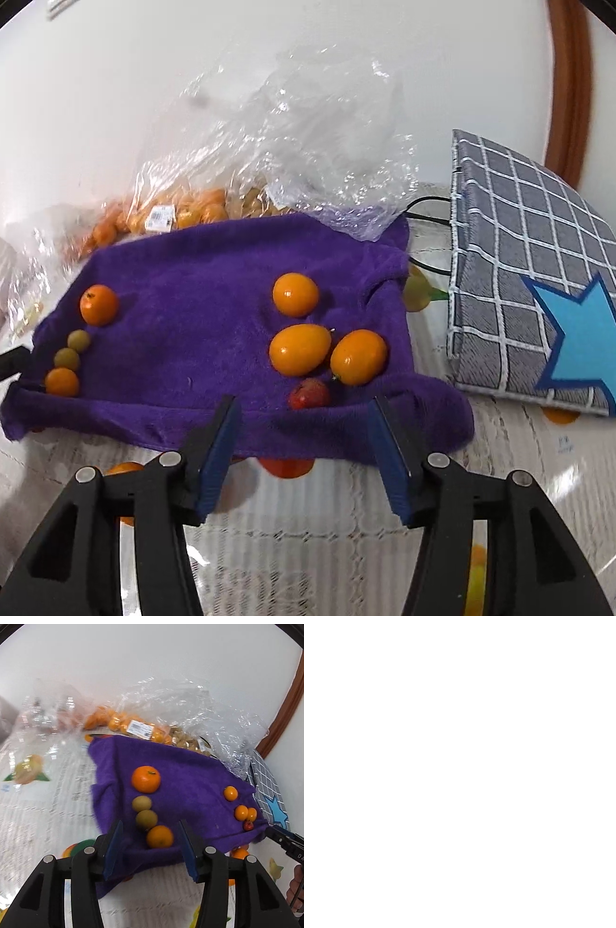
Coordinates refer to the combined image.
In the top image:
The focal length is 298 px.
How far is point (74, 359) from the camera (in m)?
0.210
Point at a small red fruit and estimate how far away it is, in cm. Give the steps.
Pixel: (309, 395)
Edge pixels: (289, 396), (329, 391)
Size in the image = sqrt((329 - 289)**2 + (396 - 391)**2) = 40 px
Real size ~ 2.3 cm
Distance from the camera = focal length * real size / size in the image = 298 * 2.3 / 40 = 17.1 cm
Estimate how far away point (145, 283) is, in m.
0.291
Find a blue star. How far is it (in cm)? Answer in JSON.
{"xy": [554, 308], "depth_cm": 18.1}
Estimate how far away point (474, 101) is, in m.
0.300
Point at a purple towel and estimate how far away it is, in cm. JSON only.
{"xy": [203, 289], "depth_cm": 26.8}
